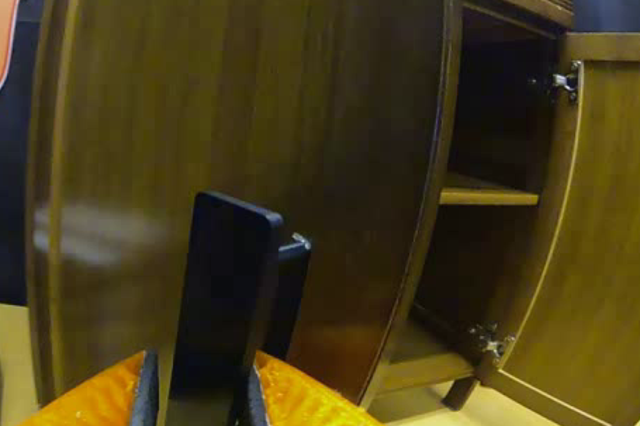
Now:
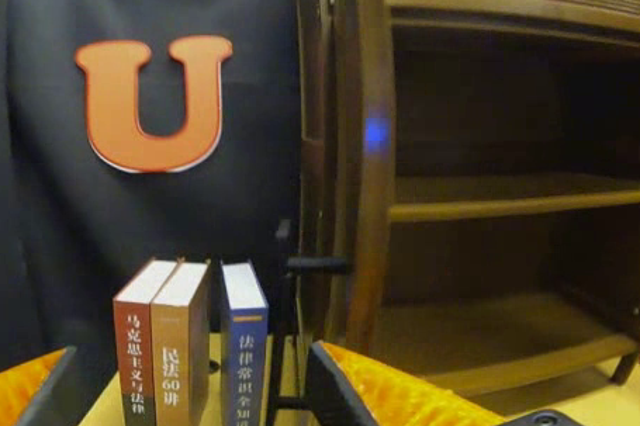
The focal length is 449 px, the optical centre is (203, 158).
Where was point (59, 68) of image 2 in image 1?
out of view
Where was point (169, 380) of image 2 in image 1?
out of view
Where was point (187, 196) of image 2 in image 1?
out of view
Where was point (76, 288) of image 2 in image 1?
out of view
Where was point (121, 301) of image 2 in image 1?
out of view
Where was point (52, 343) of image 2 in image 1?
out of view
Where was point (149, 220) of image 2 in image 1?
out of view
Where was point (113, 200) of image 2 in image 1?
out of view
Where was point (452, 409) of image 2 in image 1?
on the gripper
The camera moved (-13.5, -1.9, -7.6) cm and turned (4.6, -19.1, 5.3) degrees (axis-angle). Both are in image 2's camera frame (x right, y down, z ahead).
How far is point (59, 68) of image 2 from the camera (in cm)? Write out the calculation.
In image 1: out of view, so can't triangulate
Depth by eye: about 84.3 cm
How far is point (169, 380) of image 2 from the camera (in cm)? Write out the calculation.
In image 1: out of view, so can't triangulate
Depth by eye: about 42.9 cm
